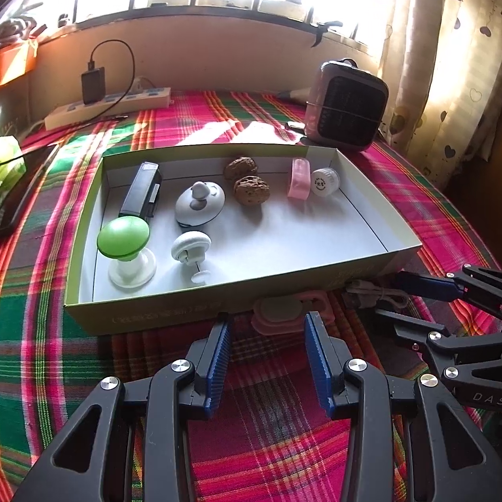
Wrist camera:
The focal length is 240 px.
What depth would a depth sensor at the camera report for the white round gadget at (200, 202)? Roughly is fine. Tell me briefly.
That's 17 cm.
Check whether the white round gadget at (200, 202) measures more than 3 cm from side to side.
yes
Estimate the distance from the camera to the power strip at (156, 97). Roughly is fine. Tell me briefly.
Looks like 32 cm.
